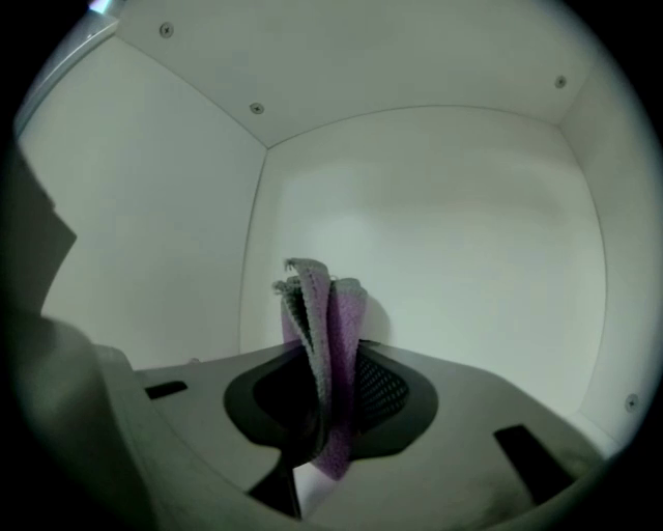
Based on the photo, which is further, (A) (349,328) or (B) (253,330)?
(B) (253,330)

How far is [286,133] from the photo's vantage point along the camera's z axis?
160 mm

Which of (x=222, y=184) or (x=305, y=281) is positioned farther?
(x=222, y=184)

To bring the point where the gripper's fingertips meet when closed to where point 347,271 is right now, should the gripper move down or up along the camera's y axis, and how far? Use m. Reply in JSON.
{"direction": "up", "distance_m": 0.047}

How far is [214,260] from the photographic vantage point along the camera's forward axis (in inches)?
5.39

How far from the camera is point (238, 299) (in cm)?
16.2

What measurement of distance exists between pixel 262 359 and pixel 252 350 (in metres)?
0.110

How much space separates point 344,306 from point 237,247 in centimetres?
14.2

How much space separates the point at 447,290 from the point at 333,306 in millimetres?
79

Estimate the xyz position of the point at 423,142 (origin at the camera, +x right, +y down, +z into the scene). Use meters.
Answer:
(0.080, -0.107, 0.106)

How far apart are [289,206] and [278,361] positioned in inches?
5.46

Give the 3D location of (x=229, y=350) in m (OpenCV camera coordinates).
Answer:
(-0.116, 0.098, 0.145)

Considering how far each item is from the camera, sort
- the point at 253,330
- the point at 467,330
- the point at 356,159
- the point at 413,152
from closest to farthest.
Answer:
1. the point at 467,330
2. the point at 413,152
3. the point at 356,159
4. the point at 253,330

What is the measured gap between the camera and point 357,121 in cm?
13.2

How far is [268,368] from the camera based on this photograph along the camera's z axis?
61 mm

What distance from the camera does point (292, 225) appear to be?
0.149 meters

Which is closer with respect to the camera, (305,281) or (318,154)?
(305,281)

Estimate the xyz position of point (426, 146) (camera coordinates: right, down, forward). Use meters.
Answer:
(0.082, -0.101, 0.105)

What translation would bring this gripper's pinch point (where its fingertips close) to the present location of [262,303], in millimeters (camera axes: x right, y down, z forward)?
(-66, -11, 47)

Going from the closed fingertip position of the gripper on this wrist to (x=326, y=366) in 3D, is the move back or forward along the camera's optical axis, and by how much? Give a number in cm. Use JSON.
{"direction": "back", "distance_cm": 2.8}

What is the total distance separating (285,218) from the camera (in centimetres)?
15.4

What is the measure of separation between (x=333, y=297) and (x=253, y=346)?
0.419 ft

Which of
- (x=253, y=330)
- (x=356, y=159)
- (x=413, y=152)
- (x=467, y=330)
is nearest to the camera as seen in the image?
(x=467, y=330)

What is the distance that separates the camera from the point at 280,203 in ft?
0.525

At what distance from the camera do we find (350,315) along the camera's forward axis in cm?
9.2

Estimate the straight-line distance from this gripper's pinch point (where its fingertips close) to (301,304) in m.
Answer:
0.038

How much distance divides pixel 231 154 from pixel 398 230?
0.196 metres
